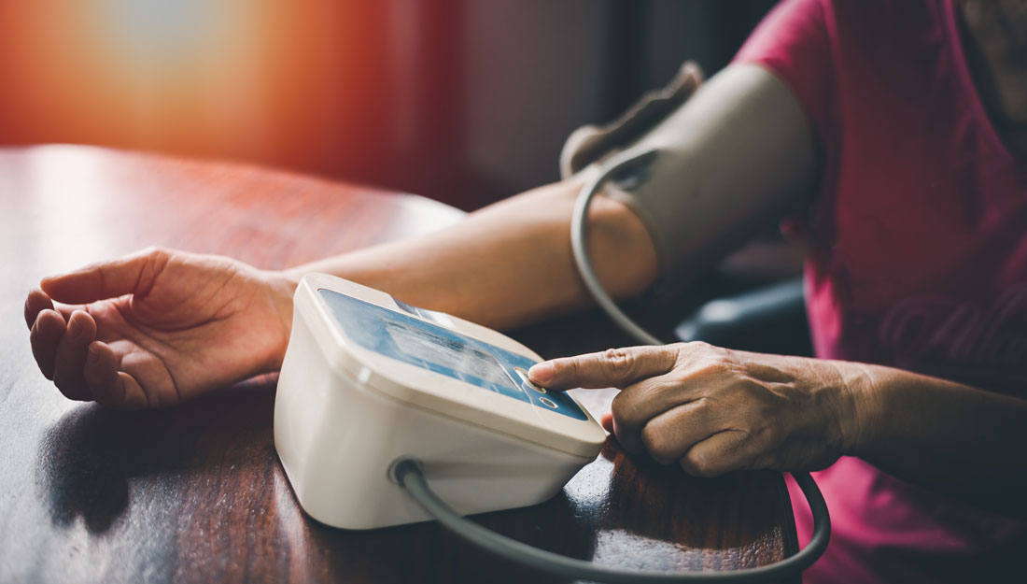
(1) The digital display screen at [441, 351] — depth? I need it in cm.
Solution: 38.8 cm
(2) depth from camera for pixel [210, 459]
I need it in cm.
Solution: 40.0 cm
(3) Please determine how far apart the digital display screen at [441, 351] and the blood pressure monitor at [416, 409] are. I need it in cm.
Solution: 4.7 cm
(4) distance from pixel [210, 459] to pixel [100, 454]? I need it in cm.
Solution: 4.4 cm
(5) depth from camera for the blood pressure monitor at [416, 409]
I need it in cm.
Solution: 34.5 cm
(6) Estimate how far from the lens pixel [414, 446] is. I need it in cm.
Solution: 35.3 cm
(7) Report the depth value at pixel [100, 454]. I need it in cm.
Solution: 39.5 cm
